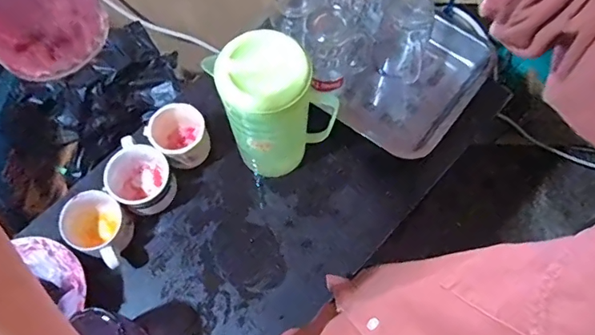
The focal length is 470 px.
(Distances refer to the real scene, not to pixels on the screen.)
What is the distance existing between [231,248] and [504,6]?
485 millimetres

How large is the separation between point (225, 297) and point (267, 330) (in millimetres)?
74

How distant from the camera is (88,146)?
0.789 m

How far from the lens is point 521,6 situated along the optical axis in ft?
0.872

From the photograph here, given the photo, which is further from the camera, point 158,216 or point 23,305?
point 158,216

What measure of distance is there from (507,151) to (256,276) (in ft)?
1.208

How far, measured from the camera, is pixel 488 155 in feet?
2.012

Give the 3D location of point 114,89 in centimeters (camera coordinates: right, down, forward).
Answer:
(-29.9, -12.5, 78.3)

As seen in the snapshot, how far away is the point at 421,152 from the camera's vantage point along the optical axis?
2.215ft

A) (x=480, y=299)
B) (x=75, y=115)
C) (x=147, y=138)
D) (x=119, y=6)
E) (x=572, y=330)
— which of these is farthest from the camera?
(x=119, y=6)

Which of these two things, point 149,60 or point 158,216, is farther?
point 149,60

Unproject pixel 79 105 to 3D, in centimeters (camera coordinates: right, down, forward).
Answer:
(-34.6, -9.6, 76.0)

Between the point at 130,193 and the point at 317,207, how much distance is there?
26.8cm

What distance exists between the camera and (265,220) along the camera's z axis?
0.678 meters

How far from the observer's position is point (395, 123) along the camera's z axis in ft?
2.388

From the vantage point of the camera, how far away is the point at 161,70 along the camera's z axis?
81.2cm

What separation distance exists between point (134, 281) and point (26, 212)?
0.297 metres

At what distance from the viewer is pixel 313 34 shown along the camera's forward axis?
657mm

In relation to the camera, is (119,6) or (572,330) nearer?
(572,330)

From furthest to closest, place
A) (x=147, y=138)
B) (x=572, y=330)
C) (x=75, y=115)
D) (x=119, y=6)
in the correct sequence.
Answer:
1. (x=119, y=6)
2. (x=75, y=115)
3. (x=147, y=138)
4. (x=572, y=330)

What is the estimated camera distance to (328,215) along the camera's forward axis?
68.1 cm

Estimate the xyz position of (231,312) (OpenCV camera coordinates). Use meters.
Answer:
(-0.091, 0.198, 0.624)

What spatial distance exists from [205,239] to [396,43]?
42.6 centimetres
